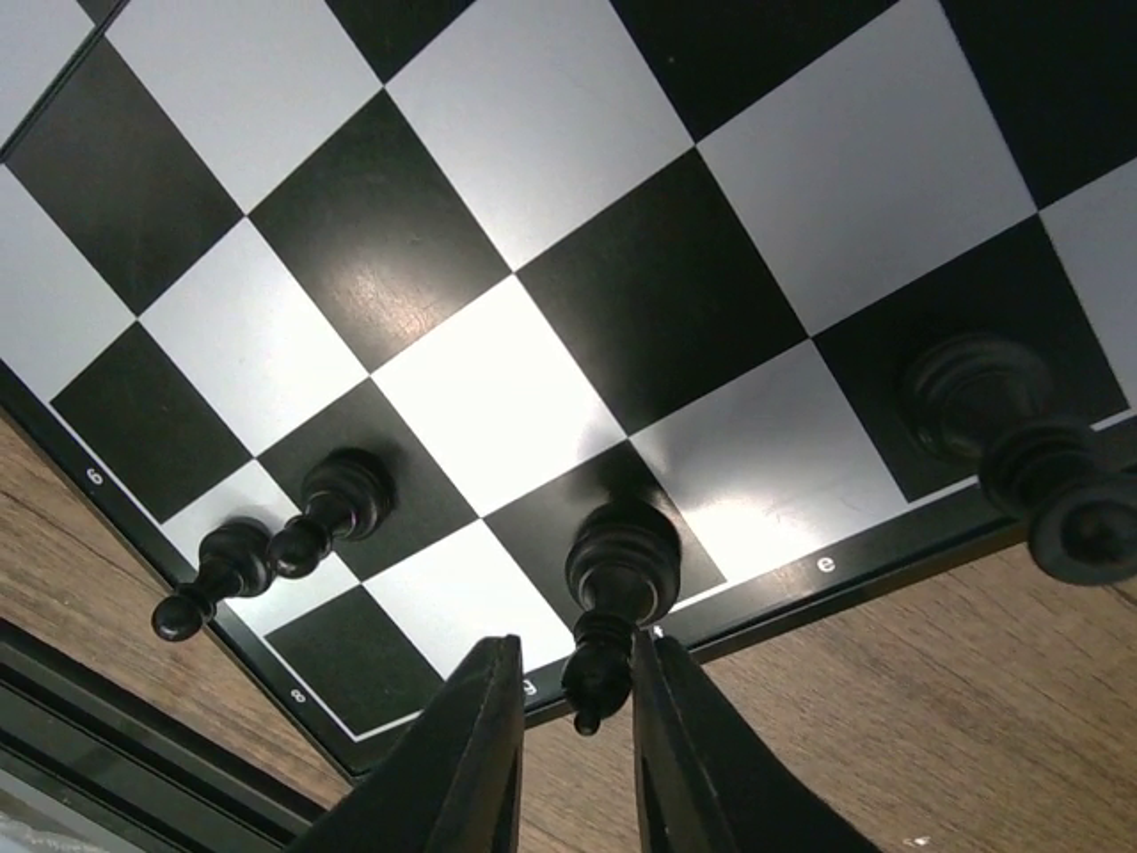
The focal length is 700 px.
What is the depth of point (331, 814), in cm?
5.4
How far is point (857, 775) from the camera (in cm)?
15.2
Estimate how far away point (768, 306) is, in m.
0.099
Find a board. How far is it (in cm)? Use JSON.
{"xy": [558, 256], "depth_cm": 10.2}
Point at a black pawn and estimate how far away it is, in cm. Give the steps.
Position in the image: (349, 489)
Edges: (268, 548), (386, 471)
Size in pixels = sqrt((386 - 268)^2 + (548 - 471)^2) = 141 px
True size: about 2.5 cm
Depth = focal length * true size / size in pixels = 700 * 2.5 / 141 = 12.4 cm
